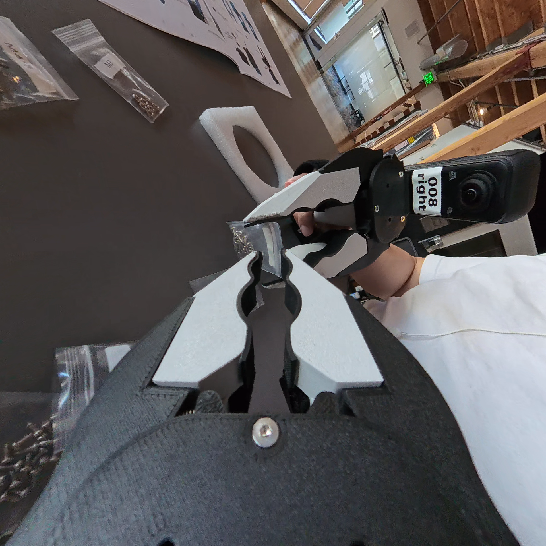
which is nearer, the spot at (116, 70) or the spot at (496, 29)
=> the spot at (116, 70)
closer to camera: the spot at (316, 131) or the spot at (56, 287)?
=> the spot at (56, 287)
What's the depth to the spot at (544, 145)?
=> 3.500 m
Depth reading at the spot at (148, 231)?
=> 0.148 m
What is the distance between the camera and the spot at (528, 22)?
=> 3.523 m
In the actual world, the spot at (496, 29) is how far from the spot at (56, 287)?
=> 7.045 m
